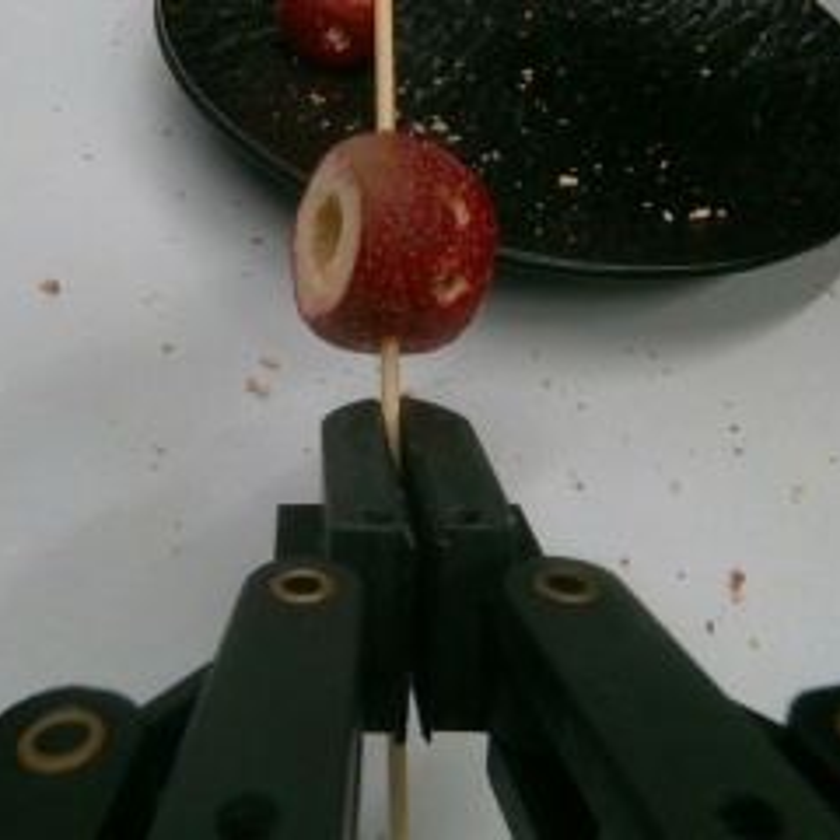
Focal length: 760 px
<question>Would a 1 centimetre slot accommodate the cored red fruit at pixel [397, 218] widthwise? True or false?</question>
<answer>False.</answer>
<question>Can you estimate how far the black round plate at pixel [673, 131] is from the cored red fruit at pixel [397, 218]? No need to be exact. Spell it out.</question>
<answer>Eighteen centimetres.</answer>
